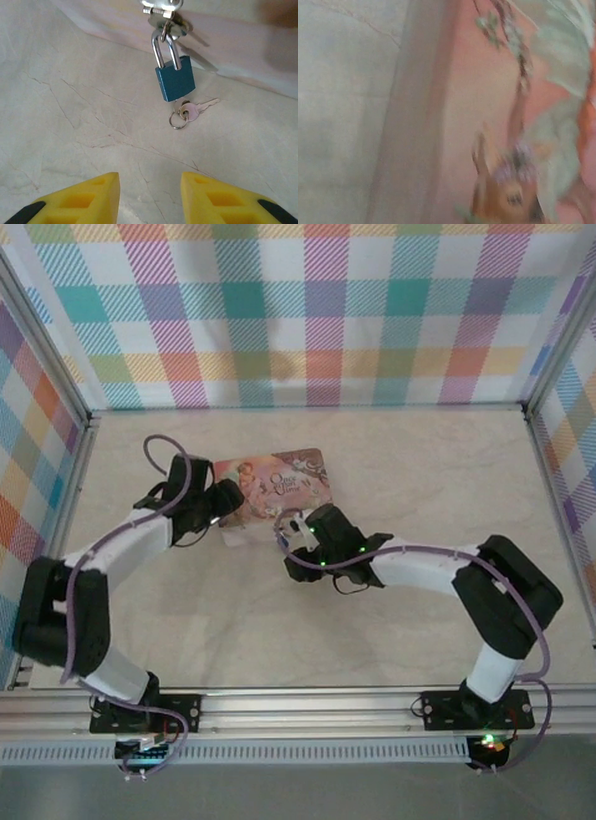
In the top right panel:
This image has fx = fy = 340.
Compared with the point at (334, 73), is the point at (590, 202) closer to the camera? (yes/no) Yes.
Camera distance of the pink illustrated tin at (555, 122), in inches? ~4.5in.
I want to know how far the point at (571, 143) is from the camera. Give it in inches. ~4.6in.
